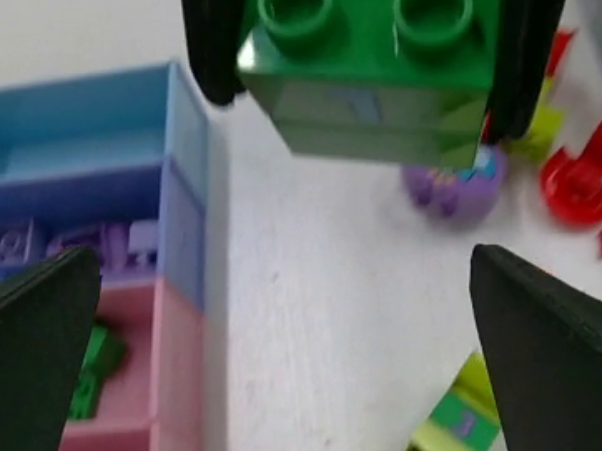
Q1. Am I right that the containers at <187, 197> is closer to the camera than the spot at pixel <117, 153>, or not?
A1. Yes.

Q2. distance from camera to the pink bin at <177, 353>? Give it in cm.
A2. 36.1 centimetres or so.

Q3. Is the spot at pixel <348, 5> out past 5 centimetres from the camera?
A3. Yes.

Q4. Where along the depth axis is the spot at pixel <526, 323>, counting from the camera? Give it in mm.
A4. Close to 110 millimetres.

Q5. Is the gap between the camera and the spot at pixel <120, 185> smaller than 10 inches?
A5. No.

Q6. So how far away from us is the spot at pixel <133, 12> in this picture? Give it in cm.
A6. It's roughly 53.9 centimetres from the lens.

